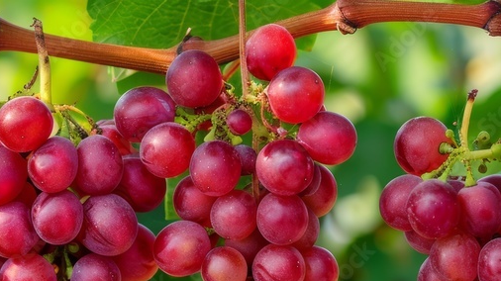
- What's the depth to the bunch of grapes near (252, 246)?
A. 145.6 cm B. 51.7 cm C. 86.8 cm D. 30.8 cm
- B
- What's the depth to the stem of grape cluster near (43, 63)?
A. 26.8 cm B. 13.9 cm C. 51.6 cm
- C
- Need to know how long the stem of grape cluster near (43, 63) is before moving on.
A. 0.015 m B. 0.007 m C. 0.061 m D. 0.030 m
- D
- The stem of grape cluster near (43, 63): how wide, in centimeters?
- 0.4 cm
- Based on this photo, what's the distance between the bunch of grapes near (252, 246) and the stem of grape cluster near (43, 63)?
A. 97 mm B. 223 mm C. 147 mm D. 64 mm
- A
